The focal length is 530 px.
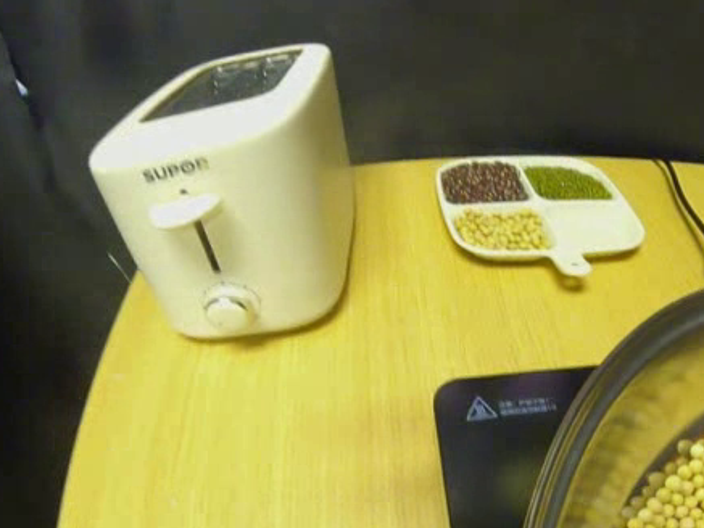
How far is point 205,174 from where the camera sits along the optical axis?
0.814ft

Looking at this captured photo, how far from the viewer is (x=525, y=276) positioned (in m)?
0.336

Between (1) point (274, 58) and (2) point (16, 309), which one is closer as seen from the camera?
(1) point (274, 58)

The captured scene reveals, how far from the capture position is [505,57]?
0.433m

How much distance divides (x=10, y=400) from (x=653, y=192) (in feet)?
2.120

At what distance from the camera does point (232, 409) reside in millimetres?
275

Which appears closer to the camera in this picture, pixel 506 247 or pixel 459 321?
pixel 459 321

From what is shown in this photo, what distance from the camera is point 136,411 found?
0.944ft

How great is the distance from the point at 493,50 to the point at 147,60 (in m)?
0.318

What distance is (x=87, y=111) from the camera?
0.464 meters

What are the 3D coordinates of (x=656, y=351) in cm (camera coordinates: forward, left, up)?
(13.3, -9.1, -2.6)

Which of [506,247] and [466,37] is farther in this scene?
[466,37]

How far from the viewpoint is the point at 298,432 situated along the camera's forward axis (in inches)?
10.03

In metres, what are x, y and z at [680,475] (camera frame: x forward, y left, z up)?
(0.144, -0.119, -0.082)

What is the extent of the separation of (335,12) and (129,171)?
27.9 centimetres

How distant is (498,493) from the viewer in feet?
0.541

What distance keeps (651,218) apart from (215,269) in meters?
0.346

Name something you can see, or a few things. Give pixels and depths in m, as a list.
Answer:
- black cooktop (492,453): 0.180 m
- round wooden table (248,453): 0.248 m
